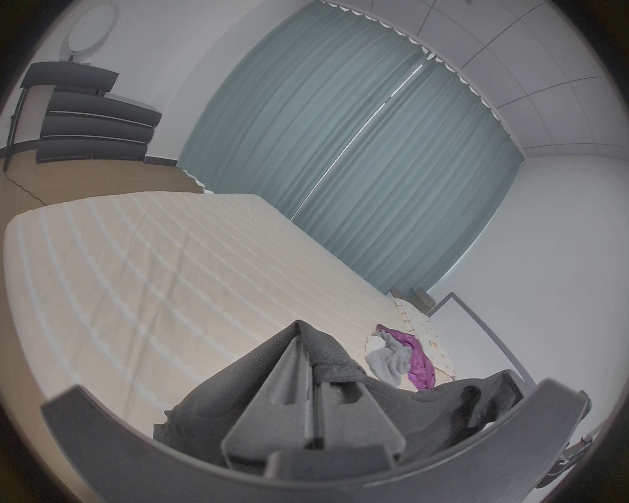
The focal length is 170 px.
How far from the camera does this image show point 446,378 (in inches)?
30.90

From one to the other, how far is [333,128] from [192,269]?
1605 mm

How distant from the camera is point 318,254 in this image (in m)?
1.135

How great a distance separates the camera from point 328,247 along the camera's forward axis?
1.691 metres

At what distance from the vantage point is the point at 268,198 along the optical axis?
1.621 meters

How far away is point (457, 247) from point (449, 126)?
1.286 meters

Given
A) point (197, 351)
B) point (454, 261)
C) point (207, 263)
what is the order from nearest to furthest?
point (197, 351) < point (207, 263) < point (454, 261)

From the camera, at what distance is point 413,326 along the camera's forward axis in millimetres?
1072

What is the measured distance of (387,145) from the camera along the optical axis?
52.55 inches

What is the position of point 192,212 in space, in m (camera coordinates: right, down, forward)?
(-0.463, -0.150, 0.554)

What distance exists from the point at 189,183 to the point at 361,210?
186.9cm

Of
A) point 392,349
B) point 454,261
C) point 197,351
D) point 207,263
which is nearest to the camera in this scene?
point 197,351

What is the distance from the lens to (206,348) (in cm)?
26.2

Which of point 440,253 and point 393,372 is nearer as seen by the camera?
point 393,372

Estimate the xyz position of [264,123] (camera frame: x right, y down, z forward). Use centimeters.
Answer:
(-48.4, -126.9, 139.7)

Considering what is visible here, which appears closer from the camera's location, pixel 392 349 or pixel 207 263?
pixel 207 263

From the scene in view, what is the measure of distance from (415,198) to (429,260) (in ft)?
2.217

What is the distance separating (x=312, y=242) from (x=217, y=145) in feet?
4.988

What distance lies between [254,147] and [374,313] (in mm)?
1783

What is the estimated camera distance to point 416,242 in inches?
61.66

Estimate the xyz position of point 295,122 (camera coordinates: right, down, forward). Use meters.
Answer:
(-0.173, -1.228, 1.370)

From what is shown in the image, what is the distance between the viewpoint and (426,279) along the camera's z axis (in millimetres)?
1694

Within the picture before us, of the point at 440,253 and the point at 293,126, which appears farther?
the point at 440,253
